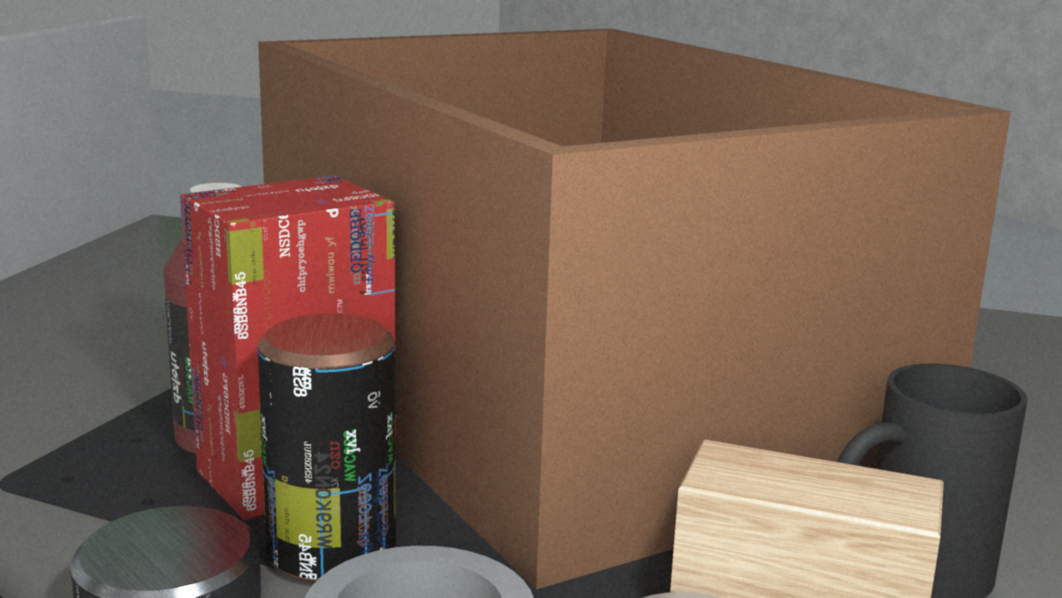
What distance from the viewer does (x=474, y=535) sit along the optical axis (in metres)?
0.659

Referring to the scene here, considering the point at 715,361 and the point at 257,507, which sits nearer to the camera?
the point at 715,361

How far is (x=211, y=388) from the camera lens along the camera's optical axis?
67.3 cm

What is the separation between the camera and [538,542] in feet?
1.976

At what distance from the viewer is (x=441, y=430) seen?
684mm

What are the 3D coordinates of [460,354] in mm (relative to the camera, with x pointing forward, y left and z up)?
(648, 37, -30)

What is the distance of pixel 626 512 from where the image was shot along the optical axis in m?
0.626

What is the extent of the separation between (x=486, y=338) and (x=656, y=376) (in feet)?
0.287

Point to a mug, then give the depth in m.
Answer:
[953,459], 0.585 m

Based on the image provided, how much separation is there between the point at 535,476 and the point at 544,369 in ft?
0.188

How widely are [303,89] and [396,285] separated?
0.562ft

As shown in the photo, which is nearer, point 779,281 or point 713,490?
point 713,490

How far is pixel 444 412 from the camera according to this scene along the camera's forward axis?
2.222 feet

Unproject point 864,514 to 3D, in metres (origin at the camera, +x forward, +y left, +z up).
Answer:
(0.522, -0.142, -0.092)

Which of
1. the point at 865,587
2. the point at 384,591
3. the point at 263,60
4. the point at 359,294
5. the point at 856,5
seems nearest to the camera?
the point at 865,587

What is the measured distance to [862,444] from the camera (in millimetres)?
589

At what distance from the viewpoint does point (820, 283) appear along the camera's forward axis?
2.128ft

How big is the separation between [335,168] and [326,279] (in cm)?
13.7
